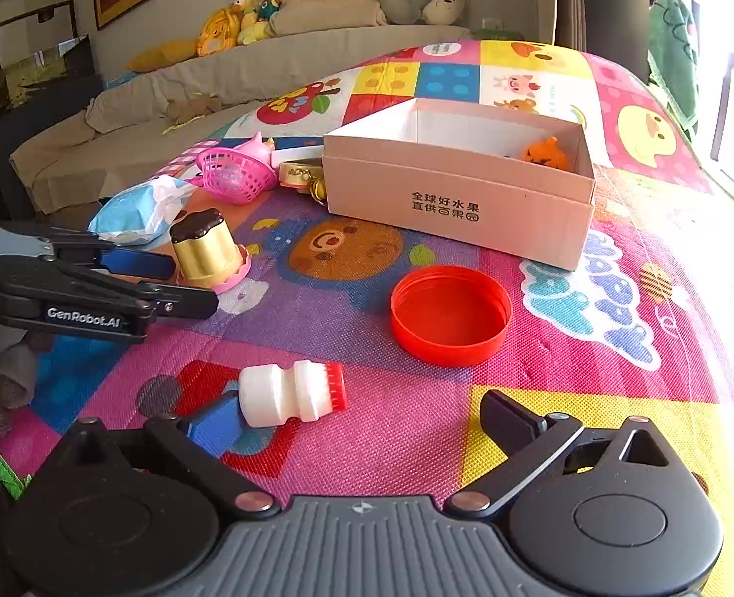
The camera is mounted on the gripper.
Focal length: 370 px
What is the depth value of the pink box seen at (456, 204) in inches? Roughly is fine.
~10 in
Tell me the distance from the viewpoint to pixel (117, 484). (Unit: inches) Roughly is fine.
~2 in
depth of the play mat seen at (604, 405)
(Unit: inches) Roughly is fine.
~6 in
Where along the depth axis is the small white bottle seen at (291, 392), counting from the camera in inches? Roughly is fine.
~6 in
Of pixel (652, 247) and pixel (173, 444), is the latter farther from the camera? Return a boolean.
false
